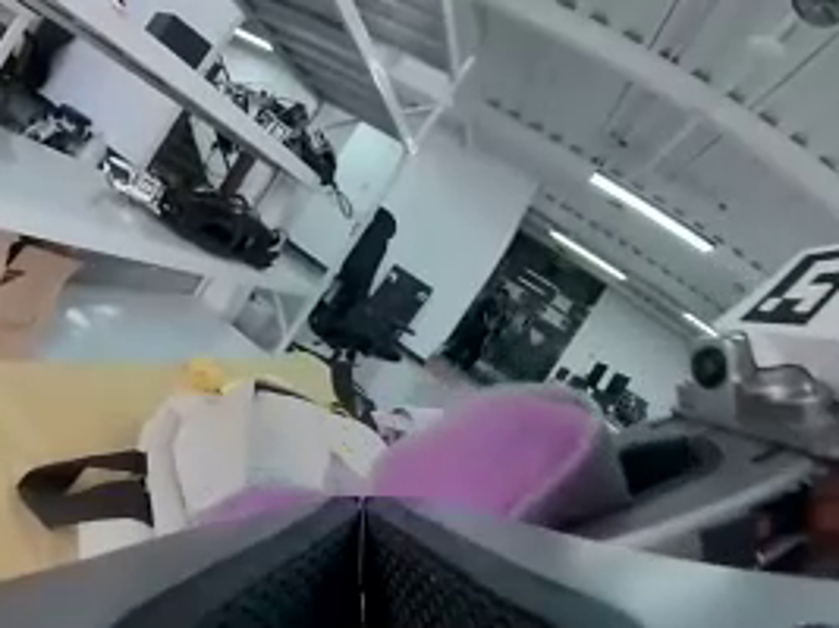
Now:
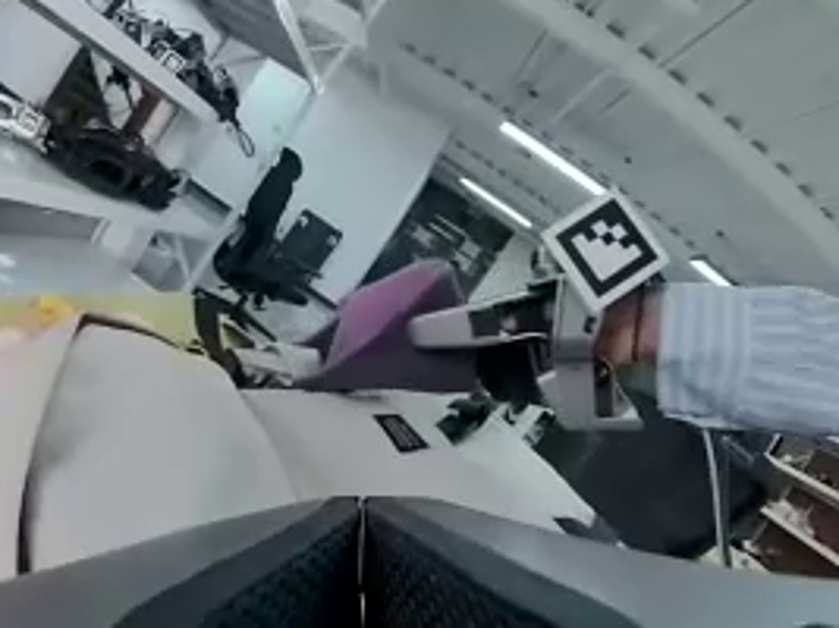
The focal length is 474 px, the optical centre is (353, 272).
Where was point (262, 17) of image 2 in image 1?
[358, 84]
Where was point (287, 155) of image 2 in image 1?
[382, 214]
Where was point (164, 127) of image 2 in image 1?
[265, 188]
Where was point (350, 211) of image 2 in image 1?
[440, 267]
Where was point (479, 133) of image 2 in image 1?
[568, 185]
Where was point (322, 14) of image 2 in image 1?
[412, 77]
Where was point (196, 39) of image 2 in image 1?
[299, 108]
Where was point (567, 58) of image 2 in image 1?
[655, 106]
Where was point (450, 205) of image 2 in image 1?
[539, 258]
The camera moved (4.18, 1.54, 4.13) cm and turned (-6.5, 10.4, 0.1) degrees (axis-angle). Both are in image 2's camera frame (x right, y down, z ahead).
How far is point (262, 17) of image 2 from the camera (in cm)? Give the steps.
In image 1: (358, 84)
Lens distortion: too large to triangulate
Estimated depth ≈ 159.0 cm
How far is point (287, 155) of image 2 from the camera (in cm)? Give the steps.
In image 1: (382, 214)
Lens distortion: small
With the camera's turn undone = (382, 214) rotated by (6.5, -10.4, -0.1) degrees = (295, 158)
Shift in x = 295 − 287 = 8 px, too small to triangulate
Estimated depth ≈ 267.5 cm
